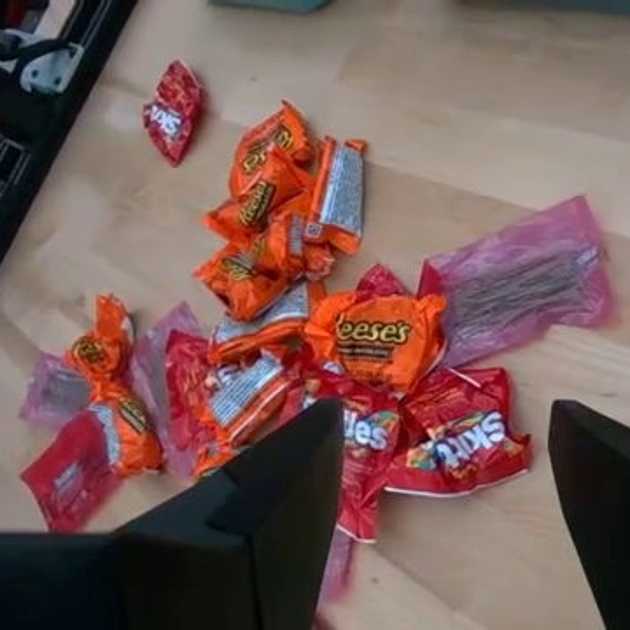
**Question:** i want the orange packet @ (x=100, y=350) where the red packet @ (x=69, y=478) is. how far left/right, up/down and forward/back in camera terms?
**Answer:** Left by 2.2 cm, then down by 9.2 cm, then back by 0.3 cm.

**Question:** Along the horizontal axis of the image, is the red packet @ (x=69, y=478) left or right of the pinkish-mauve wrapper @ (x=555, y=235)?
**Answer:** Left.

**Question:** The orange packet @ (x=100, y=350) doesn't move. Which direction in the frame, up or down, does the pinkish-mauve wrapper have to travel to reach it?
**Answer:** Down.

**Question:** does moving the pinkish-mauve wrapper to the orange packet @ (x=100, y=350) mean bringing it closer to the camera or farther from the camera?
**Answer:** Farther.

